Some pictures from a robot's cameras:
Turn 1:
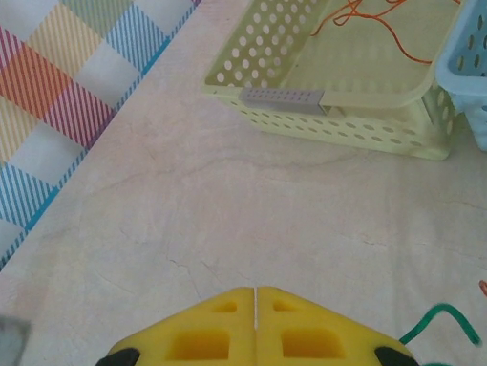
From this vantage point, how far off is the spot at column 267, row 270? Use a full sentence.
The spot at column 267, row 270 has a depth from the camera of 30.0 centimetres.
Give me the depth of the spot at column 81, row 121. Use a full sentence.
From the lens, the spot at column 81, row 121 is about 66.8 centimetres away.
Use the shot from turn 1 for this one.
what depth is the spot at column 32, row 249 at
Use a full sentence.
The distance between the lens and the spot at column 32, row 249 is 57.5 centimetres.
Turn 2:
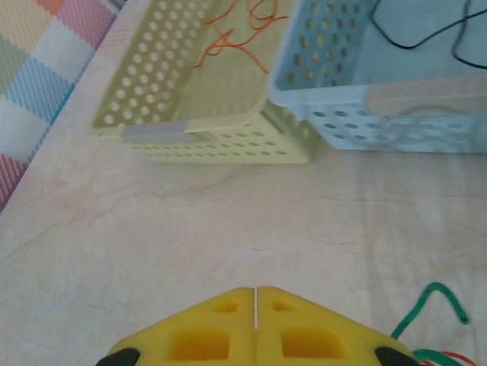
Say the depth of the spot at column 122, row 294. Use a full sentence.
The depth of the spot at column 122, row 294 is 35.2 centimetres.
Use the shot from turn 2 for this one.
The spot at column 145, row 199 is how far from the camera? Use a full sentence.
The camera is separated from the spot at column 145, row 199 by 39.4 centimetres.
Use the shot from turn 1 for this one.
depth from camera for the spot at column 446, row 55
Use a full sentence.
The camera is separated from the spot at column 446, row 55 by 19.2 centimetres.
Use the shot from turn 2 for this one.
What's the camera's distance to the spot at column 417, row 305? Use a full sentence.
The spot at column 417, row 305 sits 20.6 centimetres from the camera.
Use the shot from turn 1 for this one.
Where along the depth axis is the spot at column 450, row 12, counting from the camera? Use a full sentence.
The z-distance from the camera to the spot at column 450, row 12 is 30.7 centimetres.
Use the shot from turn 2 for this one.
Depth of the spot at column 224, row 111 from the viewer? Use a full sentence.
The camera is separated from the spot at column 224, row 111 by 37.4 centimetres.
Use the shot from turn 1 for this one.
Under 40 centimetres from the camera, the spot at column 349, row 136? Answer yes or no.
Yes.
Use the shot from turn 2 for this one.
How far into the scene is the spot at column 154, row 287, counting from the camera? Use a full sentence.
The estimated depth of the spot at column 154, row 287 from the camera is 33.2 centimetres.
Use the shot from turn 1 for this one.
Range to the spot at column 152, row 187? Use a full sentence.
By my estimate, the spot at column 152, row 187 is 46.0 centimetres from the camera.
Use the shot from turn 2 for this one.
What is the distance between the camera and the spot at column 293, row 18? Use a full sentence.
In camera coordinates, the spot at column 293, row 18 has a depth of 23.8 centimetres.
